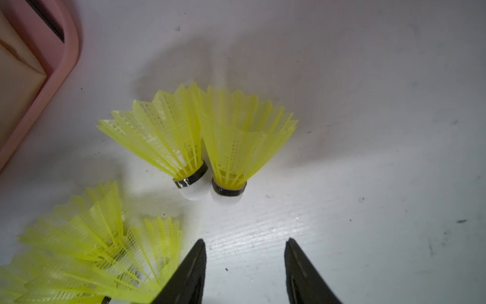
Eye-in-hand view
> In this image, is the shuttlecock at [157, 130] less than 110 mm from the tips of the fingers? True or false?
true
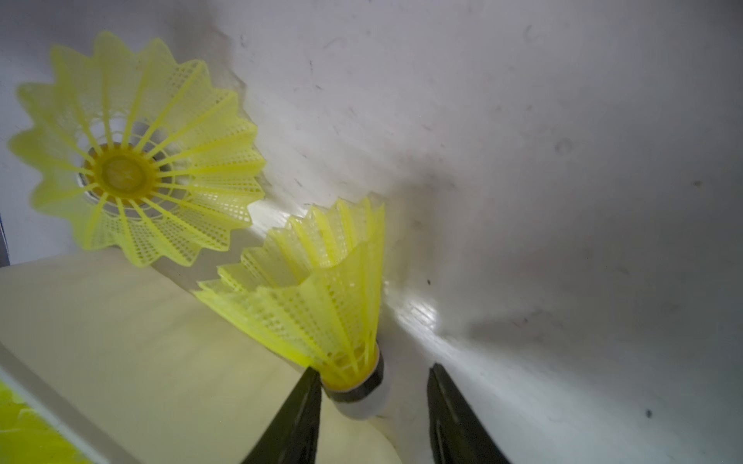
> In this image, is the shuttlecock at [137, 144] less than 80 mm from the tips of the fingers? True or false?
false
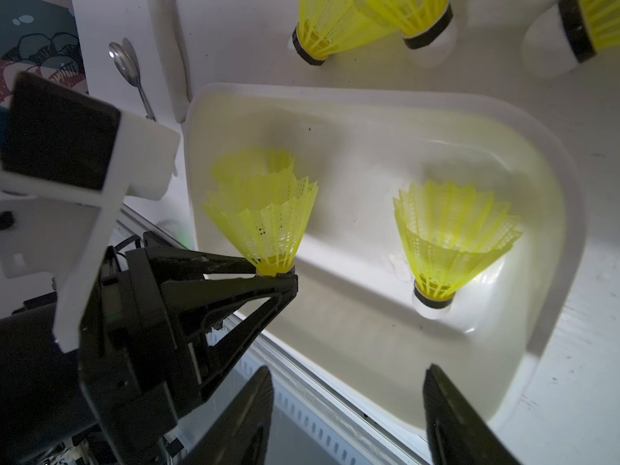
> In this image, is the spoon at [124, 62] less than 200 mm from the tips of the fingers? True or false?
false
